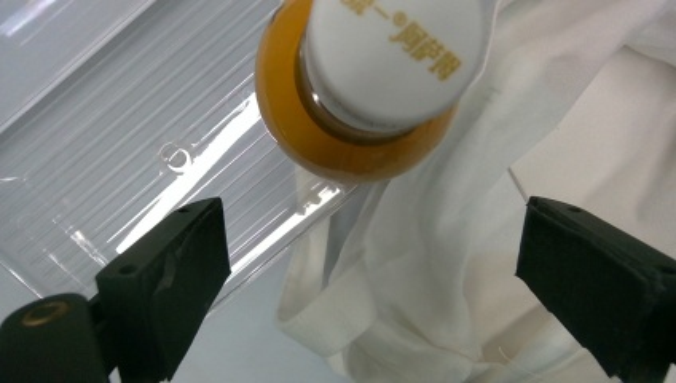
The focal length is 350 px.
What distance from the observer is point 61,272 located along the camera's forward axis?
0.226 m

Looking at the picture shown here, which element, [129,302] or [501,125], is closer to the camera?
[129,302]

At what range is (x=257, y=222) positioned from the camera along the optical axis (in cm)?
23.2

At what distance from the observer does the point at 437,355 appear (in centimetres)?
20.4

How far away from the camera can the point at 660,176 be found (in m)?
0.238

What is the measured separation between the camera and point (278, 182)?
0.229 metres

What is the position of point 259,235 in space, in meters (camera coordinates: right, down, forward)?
(-0.052, 0.030, 0.233)

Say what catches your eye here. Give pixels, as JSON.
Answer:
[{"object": "clear plastic tray", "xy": [120, 160]}]

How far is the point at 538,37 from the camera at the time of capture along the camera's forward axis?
166 millimetres

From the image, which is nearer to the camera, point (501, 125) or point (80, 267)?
point (501, 125)

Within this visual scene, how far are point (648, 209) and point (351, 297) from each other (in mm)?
232

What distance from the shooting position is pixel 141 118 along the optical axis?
0.216 meters

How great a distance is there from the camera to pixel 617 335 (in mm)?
66

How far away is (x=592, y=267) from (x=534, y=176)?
19.2cm

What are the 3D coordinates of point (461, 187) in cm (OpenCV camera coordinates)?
(6.2, -0.2, 17.1)

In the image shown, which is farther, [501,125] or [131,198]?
[131,198]

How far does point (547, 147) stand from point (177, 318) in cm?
25.1

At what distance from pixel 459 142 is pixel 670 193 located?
173mm
